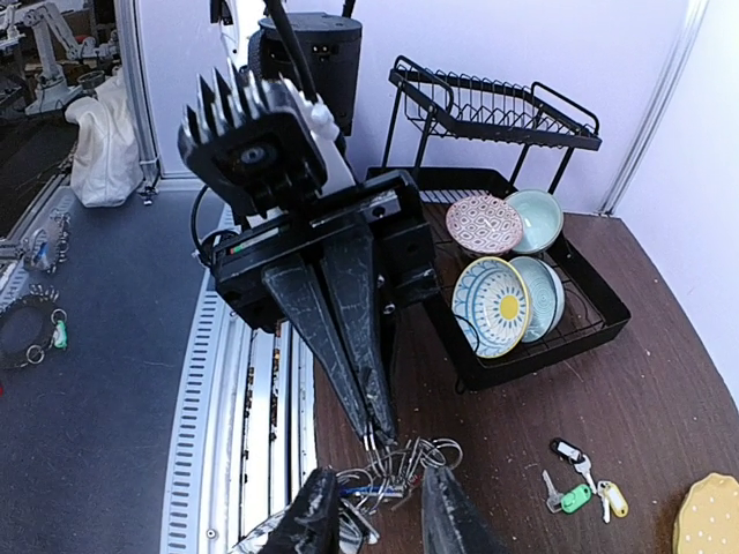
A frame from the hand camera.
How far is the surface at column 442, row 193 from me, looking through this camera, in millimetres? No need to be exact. 733
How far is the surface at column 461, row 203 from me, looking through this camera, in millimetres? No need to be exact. 595
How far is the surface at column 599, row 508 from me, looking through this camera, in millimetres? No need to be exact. 352
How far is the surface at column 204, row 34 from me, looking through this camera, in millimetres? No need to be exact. 510
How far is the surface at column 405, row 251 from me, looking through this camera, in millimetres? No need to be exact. 184
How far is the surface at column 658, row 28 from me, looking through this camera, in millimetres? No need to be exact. 525
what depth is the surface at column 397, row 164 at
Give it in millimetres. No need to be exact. 718
